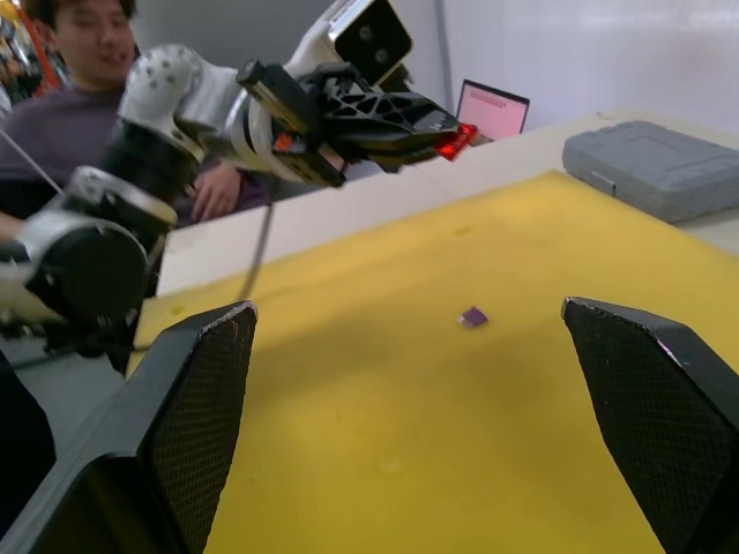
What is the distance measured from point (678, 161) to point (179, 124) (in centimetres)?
52.3

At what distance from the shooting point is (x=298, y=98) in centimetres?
23.0

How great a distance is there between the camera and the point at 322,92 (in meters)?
0.24

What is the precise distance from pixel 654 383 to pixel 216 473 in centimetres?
7.3

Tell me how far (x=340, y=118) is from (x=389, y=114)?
2.7 cm

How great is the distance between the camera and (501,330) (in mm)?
351

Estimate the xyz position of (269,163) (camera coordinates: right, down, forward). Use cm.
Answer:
(-6.5, -7.0, 29.0)

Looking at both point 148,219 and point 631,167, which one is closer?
point 148,219

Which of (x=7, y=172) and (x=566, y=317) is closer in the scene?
(x=566, y=317)

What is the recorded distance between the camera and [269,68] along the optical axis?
21.9cm

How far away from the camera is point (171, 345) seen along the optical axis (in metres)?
0.07

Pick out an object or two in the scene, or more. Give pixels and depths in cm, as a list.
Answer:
- person (72, 125): 86.9 cm

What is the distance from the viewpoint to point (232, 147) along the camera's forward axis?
0.31m

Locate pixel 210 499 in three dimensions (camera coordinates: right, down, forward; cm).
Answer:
(-2.6, 3.6, 7.3)

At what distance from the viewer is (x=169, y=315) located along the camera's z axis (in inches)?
18.25

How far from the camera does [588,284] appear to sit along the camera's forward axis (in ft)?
1.25

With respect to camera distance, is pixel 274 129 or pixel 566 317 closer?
pixel 566 317

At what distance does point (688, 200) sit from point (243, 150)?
1.491 ft
